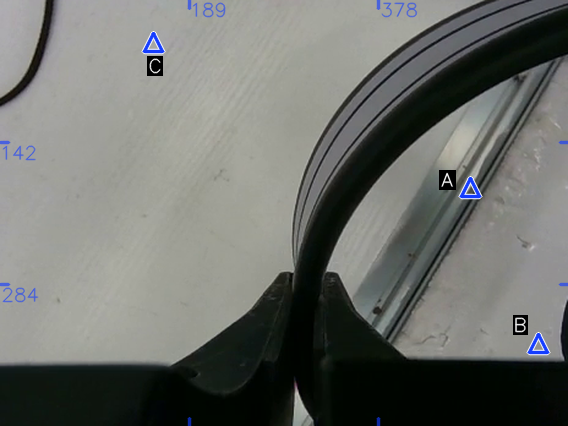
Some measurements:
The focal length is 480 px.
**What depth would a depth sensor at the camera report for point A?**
0.316 metres

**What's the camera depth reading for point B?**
0.319 metres

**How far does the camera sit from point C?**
0.306 metres

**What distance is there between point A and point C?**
0.225 metres

